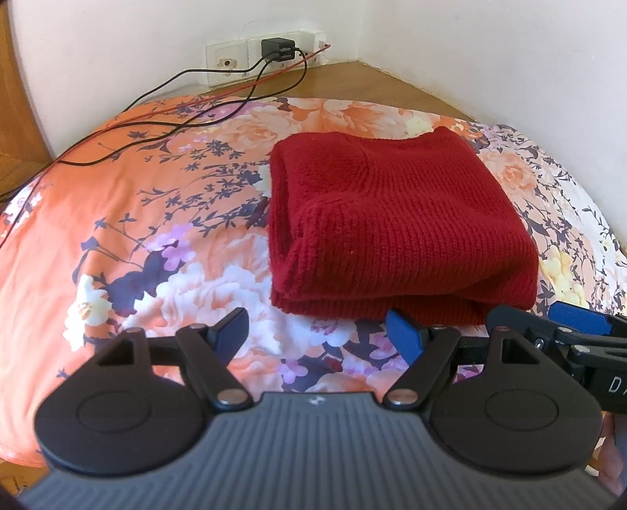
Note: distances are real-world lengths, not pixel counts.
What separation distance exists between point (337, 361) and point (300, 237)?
0.115 meters

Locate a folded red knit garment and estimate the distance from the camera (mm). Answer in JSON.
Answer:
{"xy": [392, 227], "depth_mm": 165}

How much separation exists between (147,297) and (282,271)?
0.501ft

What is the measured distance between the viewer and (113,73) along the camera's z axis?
1.133ft

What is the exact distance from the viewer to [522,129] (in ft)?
1.495

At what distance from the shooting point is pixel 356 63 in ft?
2.222

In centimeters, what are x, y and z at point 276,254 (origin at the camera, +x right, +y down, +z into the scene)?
(-2.7, 0.7, 18.9)

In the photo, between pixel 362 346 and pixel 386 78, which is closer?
pixel 362 346

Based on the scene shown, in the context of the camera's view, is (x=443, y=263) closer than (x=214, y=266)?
Yes

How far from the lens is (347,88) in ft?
1.803

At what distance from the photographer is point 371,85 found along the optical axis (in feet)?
1.890

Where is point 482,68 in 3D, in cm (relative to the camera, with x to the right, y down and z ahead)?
(34.5, -36.6, 45.5)

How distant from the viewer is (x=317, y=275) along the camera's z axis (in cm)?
14.5

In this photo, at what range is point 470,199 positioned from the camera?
0.691ft

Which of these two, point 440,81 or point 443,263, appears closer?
point 443,263

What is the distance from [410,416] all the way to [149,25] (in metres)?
0.579

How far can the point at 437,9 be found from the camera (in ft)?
1.448

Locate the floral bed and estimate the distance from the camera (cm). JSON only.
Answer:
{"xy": [137, 219], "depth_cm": 28.0}

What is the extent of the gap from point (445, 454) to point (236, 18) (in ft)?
2.091
